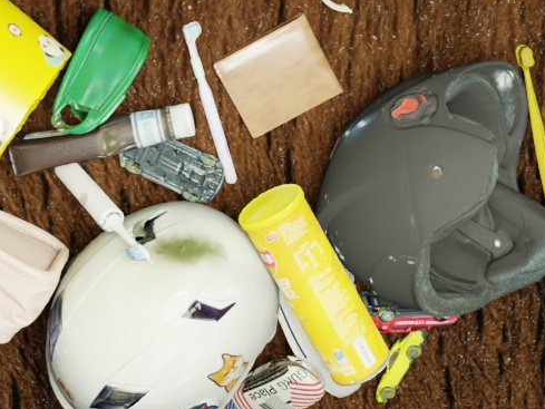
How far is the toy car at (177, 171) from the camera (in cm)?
114.1
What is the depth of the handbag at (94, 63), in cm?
105.7
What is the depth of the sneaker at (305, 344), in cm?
116.8
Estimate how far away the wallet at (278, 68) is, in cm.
113.3
